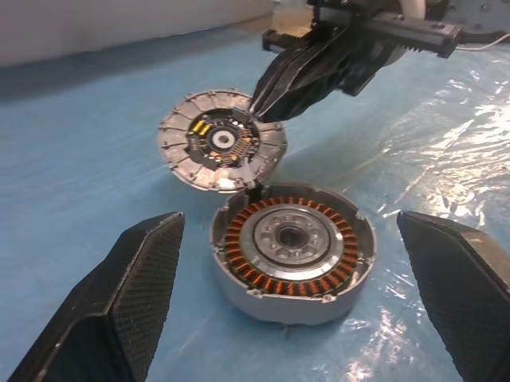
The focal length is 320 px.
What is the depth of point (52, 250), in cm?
21.7
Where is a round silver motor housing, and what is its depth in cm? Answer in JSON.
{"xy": [266, 306], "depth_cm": 15.4}
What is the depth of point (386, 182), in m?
0.28
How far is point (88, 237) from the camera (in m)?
0.23
